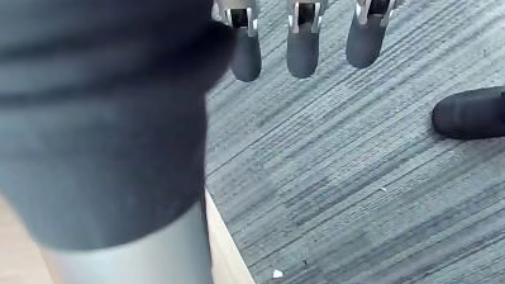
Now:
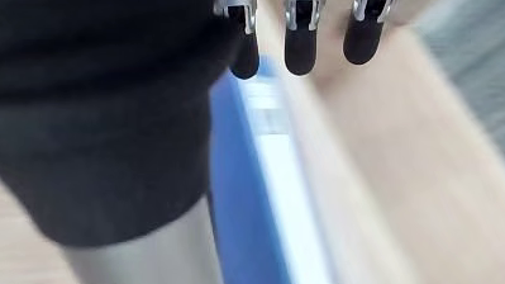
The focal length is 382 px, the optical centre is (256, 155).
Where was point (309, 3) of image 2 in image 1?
on the gripper
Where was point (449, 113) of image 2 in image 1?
hidden
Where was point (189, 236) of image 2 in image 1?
on the gripper
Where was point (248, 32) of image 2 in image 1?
on the gripper
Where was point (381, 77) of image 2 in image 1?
hidden
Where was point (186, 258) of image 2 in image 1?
on the gripper
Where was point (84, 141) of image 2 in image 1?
on the gripper
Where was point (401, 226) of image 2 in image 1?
hidden
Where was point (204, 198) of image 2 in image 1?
on the gripper
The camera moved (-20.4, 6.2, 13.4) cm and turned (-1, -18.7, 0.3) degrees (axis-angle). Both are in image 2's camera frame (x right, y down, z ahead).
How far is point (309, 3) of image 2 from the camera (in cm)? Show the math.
Match in image 1: it moves with the camera, so can't triangulate
Estimated depth ≈ 14.1 cm
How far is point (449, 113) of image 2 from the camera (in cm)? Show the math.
Match in image 1: hidden, so can't triangulate
Estimated depth ≈ 54.3 cm
